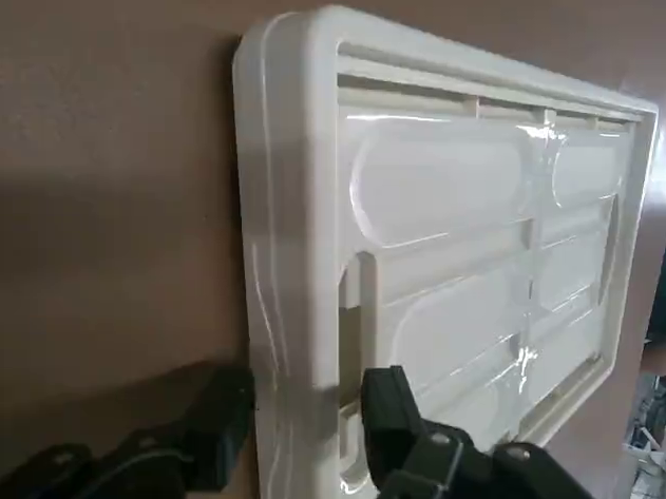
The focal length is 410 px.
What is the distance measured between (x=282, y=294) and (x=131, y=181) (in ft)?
0.205

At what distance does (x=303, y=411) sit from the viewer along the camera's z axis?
149mm

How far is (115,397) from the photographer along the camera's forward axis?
14.1 centimetres

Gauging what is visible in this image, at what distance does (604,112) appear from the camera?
314mm

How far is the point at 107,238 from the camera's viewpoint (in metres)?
0.131

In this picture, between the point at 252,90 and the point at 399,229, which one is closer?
the point at 252,90

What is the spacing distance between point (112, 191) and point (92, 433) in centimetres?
8.2

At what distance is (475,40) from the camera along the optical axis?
0.247 meters

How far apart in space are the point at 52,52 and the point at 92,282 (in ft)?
0.222

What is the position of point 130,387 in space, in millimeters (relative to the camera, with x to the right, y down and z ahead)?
(-72, 49, 144)

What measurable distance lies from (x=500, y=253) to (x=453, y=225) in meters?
0.060

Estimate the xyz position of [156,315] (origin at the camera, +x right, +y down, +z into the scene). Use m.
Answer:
(-0.063, 0.024, 0.146)

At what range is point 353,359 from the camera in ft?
0.598

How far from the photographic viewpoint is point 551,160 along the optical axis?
0.279m

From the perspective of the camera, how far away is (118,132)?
0.421 feet

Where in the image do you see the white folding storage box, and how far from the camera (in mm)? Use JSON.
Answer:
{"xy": [450, 262], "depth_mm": 216}

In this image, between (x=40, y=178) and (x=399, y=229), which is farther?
(x=399, y=229)
